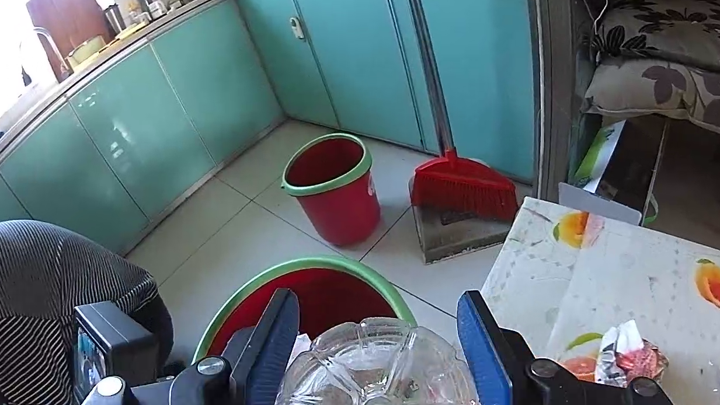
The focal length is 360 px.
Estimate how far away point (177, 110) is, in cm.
130.2
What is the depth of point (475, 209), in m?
0.93
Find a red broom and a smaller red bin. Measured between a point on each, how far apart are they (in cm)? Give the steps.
Red broom: at (461, 185), depth: about 90.0 cm
Smaller red bin: at (338, 195), depth: about 88.9 cm
Difference in the image plane: about 31.2 cm
Depth difference = 90.0 - 88.9 = 1.1 cm
Straight-line distance = sqrt(difference in the image plane^2 + depth difference^2) = sqrt(31.2^2 + 1.1^2) = 31.2 cm
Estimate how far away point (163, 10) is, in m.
1.35
